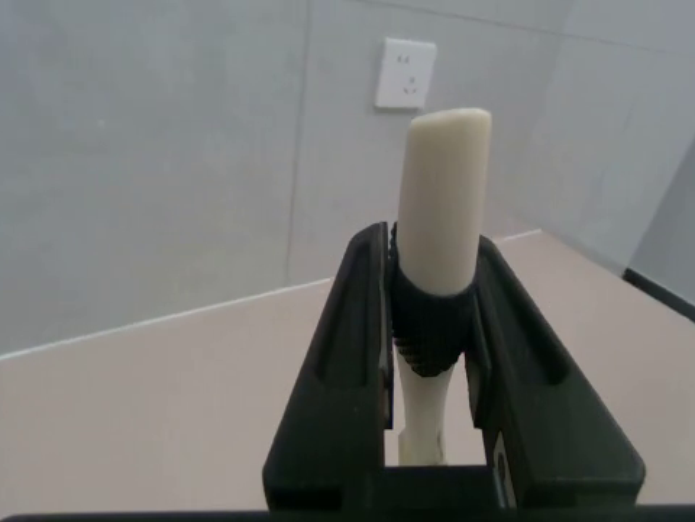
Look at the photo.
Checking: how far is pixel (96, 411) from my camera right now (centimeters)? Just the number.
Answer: 45.5
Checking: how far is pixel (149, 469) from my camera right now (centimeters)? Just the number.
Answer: 41.0
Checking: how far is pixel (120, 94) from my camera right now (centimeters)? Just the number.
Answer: 44.6
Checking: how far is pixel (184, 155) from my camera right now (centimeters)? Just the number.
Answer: 50.7
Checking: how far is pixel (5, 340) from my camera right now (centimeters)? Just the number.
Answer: 50.1
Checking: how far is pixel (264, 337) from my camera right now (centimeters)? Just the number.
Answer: 57.9
